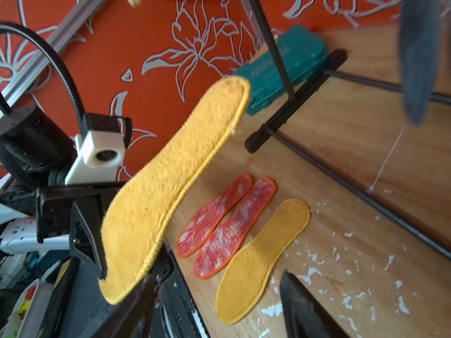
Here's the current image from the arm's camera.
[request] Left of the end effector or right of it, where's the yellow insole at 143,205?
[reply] left
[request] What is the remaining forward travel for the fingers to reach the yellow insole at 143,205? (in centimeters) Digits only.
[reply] 8.0
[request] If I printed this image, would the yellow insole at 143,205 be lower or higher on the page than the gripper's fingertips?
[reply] higher
